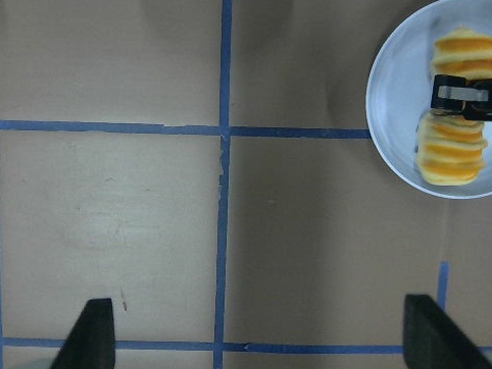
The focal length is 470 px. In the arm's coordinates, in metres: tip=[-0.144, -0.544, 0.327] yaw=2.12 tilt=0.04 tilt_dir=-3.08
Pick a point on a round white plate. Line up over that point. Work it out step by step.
Round white plate: pixel (398, 91)
Where the gripper would land: (228, 165)
Gap right in the picture ≈ 0.175 m
Gap up in the picture ≈ 0.073 m
Picture right, in the arm's axes = (cos(yaw), sin(yaw)) = (cos(2.12), sin(2.12)) = (-0.522, 0.853)
Picture up, in the arm's axes = (-sin(yaw), cos(yaw)) = (-0.853, -0.522)
Move = gap right × picture right + gap up × picture up = 0.175 × (-0.522, 0.853) + 0.073 × (-0.853, -0.522) = (-0.154, 0.111) m
New position = tip + move = (-0.144, -0.544) + (-0.154, 0.111) = (-0.298, -0.433) m
Distance to move = √((-0.154)² + 0.111²) = 0.190 m
Lined up before the move (within 0.02 m)? 0.190 ≥ 0.02, so no
